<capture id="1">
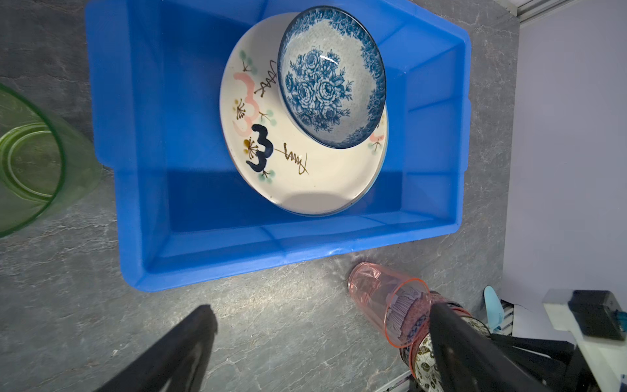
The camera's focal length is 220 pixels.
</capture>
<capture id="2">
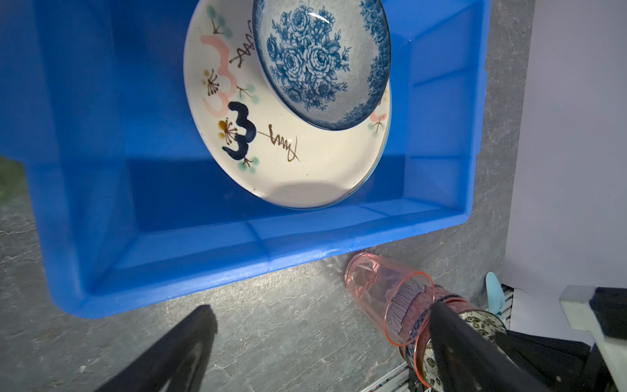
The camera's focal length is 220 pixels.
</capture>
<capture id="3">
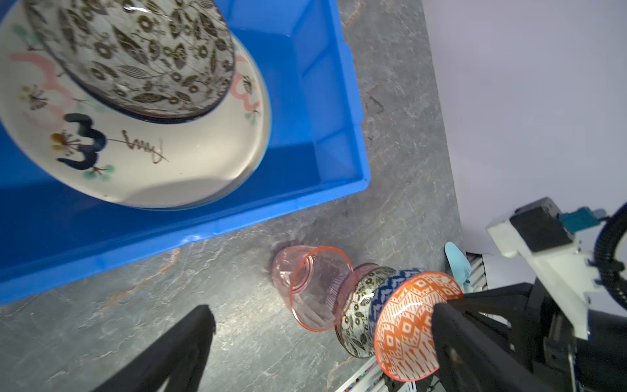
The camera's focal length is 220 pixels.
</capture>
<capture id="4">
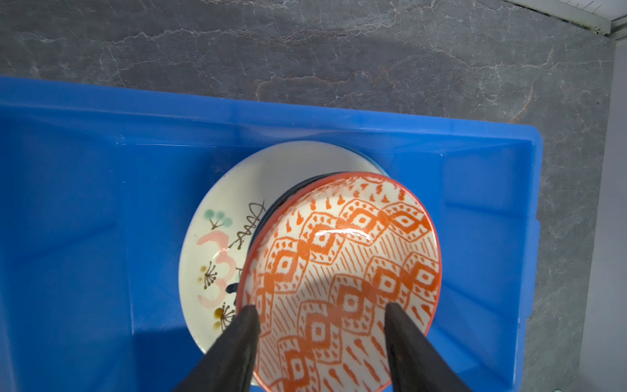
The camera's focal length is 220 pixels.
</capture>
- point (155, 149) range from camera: 7 in
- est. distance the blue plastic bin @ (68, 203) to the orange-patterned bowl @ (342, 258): 7 in
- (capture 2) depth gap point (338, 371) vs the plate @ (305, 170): 4 in
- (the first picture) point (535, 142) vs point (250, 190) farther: point (535, 142)
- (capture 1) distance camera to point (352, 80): 10 in
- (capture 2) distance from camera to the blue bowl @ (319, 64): 8 in
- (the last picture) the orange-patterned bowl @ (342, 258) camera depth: 6 in
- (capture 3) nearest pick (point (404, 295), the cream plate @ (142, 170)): the cream plate @ (142, 170)
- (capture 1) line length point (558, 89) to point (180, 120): 29 in
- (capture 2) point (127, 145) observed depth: 7 in
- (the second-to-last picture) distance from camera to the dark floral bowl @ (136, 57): 7 in
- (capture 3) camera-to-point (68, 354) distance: 8 in
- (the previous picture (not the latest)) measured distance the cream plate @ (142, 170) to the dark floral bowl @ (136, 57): 4 in
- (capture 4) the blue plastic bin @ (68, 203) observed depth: 5 in
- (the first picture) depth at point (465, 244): 19 in
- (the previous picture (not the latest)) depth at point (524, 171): 18 in
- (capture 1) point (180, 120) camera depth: 9 in
